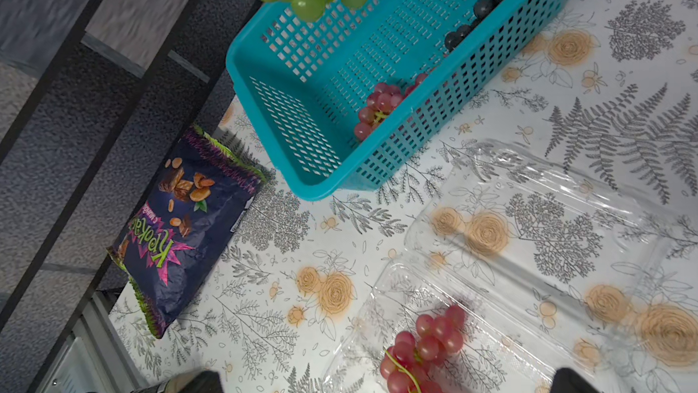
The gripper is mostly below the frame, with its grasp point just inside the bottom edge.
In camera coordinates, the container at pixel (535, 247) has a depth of 29.8 cm.
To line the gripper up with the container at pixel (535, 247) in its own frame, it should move 13.5 cm right and 8.3 cm down.
